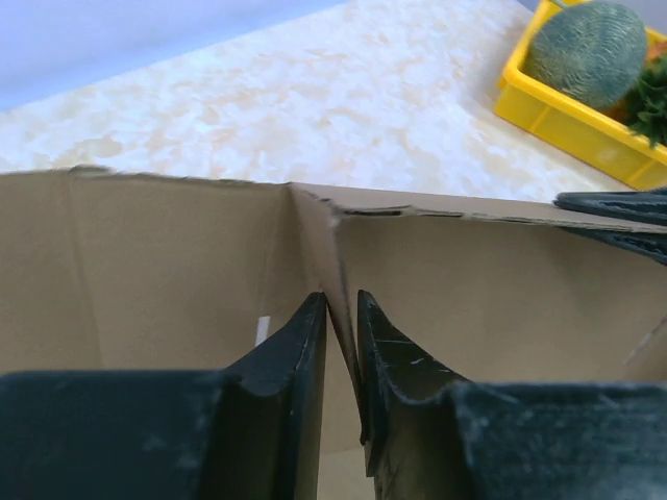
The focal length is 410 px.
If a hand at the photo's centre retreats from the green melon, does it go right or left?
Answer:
Left
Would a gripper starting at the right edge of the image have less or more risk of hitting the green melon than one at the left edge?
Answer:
More
